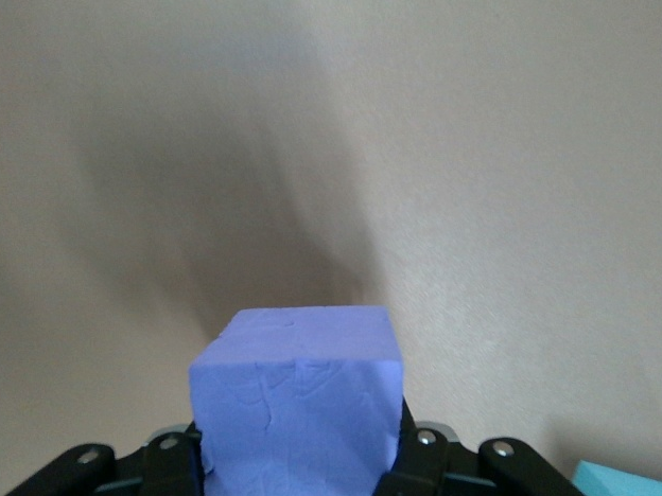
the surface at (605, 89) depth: 0.19m
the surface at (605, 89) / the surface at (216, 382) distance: 0.21m
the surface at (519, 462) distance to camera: 0.10m
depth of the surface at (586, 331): 0.20m
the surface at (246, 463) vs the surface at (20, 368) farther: The surface at (20, 368)
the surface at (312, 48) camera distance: 0.19m
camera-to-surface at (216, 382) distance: 0.11m
